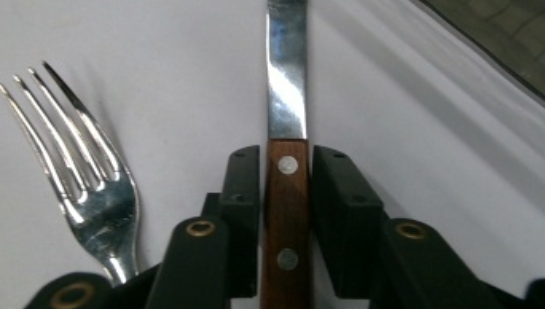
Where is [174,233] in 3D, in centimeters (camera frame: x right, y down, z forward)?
(-1.9, 1.5, 6.5)

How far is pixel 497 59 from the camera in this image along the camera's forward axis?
0.12 metres

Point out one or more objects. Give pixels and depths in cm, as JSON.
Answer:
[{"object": "table knife", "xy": [286, 101], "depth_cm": 11.9}, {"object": "fork", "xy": [85, 172], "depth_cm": 11.2}]

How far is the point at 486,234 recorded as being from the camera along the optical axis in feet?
0.36

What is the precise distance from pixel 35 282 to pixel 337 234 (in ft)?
0.31

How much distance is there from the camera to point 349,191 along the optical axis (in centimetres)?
7.3

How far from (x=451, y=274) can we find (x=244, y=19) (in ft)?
0.35

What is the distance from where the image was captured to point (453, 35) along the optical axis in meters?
0.13

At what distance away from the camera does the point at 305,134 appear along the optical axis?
0.10 m

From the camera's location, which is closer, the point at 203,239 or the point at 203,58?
the point at 203,239

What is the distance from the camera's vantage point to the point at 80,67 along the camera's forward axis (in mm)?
123

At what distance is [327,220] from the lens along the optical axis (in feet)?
0.26

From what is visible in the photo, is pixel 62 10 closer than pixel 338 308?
No

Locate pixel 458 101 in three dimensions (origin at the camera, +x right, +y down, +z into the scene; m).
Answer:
(0.063, -0.018, 0.121)

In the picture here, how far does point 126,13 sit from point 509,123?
0.468 feet

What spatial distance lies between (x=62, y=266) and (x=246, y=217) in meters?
0.07

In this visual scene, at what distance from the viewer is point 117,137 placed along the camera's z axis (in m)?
0.12
